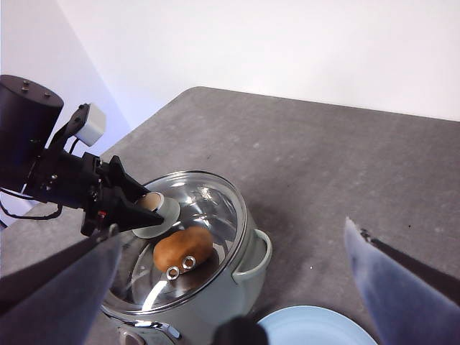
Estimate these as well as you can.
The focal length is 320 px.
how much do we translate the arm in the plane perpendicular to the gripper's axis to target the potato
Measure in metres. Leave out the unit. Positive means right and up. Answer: -0.075, -0.204
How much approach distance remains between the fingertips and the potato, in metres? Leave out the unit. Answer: 0.286
